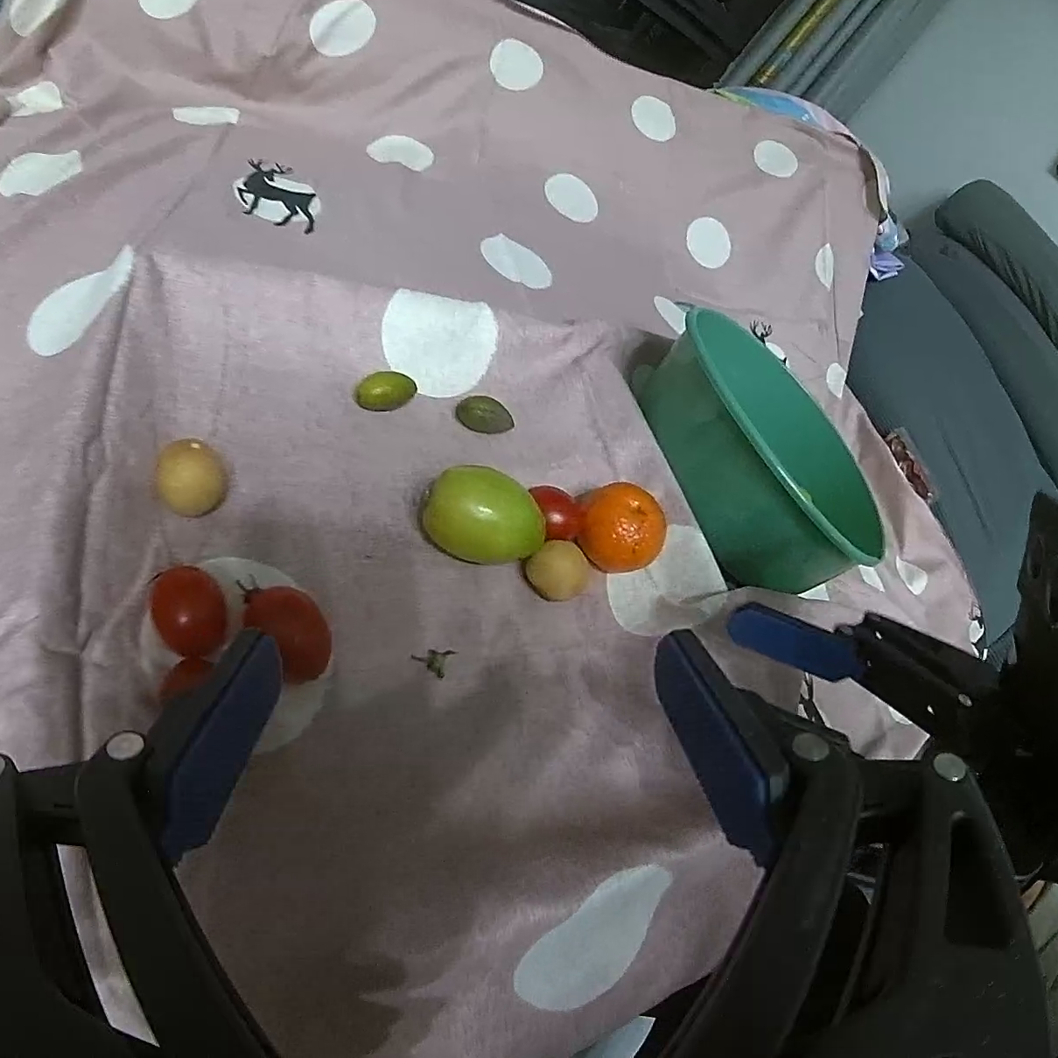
If the picture were reflected across its vertical centre line, is the small green fruit at x=385, y=391 then to the right or left of the small red tomato at x=553, y=512?
(A) right
(B) left
Answer: A
If a hook dragged the tan round fruit at x=190, y=477 horizontally until it reached the nearer side edge of the picture, would it move left or right?
(A) right
(B) left
Answer: B
If this photo were turned upside down, would the small red tomato at x=553, y=512 show up to the left or right of the tan round fruit at x=190, y=477?
(A) left
(B) right
Answer: A
